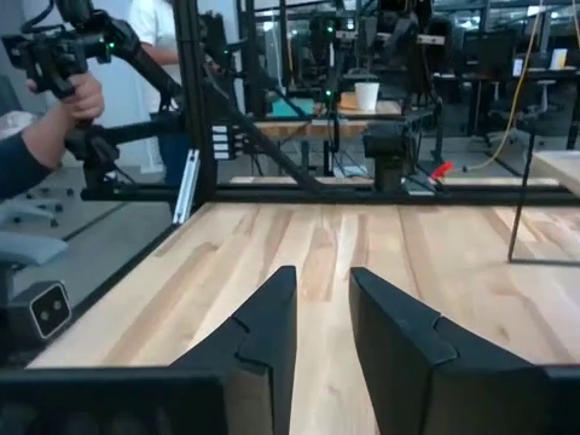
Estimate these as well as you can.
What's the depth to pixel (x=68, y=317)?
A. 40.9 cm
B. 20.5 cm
A. 40.9 cm

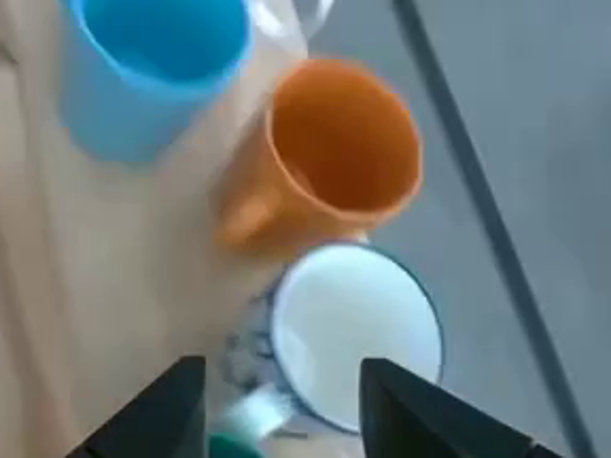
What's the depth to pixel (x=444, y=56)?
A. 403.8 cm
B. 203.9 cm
B. 203.9 cm

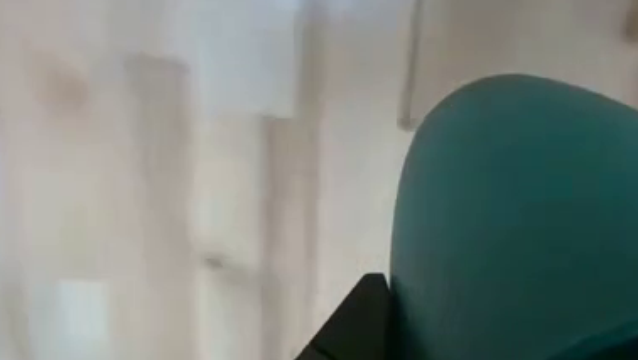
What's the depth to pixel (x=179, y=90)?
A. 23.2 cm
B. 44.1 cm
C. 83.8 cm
A. 23.2 cm

